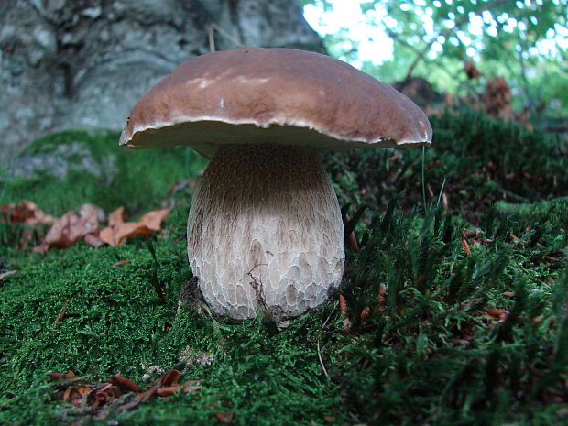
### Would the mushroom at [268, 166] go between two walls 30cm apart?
Yes.

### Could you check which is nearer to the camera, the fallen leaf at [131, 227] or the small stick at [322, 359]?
small stick

